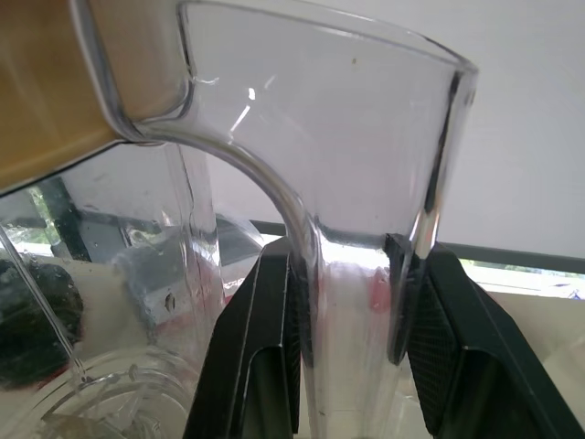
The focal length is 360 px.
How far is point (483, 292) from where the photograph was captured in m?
0.071

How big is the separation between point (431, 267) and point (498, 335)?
0.053ft

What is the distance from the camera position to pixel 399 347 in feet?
0.239

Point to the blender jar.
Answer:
[357,302]

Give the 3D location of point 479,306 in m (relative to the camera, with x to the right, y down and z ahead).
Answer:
(0.035, 0.016, 0.067)

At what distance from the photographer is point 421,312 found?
0.235 ft

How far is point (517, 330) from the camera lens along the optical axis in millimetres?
64

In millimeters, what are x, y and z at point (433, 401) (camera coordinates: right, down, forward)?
(27, 34, 67)

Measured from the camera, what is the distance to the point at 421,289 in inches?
2.81

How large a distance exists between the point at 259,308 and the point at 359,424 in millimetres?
44

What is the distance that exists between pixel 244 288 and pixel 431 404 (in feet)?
0.136

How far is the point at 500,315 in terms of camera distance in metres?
0.066

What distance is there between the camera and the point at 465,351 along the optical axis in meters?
0.060

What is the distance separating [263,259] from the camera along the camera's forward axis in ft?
0.235
